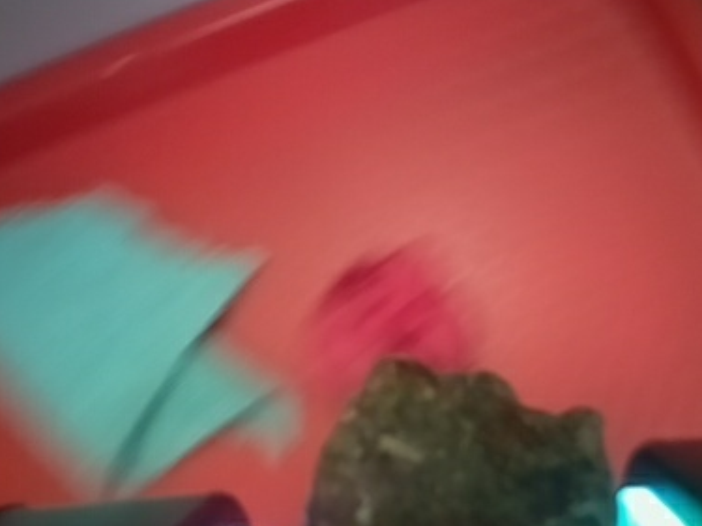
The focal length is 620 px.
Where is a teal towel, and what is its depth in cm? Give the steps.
Position in the image: (72, 302)
Opposite edges: (63, 203), (129, 488)
Size in pixels = sqrt((129 - 63)**2 + (488 - 203)**2) = 293 px
True size ~ 9.7 cm
Depth = focal length * true size / size in pixels = 620 * 9.7 / 293 = 20.5 cm
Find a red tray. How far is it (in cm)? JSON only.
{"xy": [500, 81], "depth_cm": 21.2}
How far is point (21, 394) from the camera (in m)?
0.195
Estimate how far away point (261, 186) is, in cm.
20.7
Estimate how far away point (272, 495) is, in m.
0.192
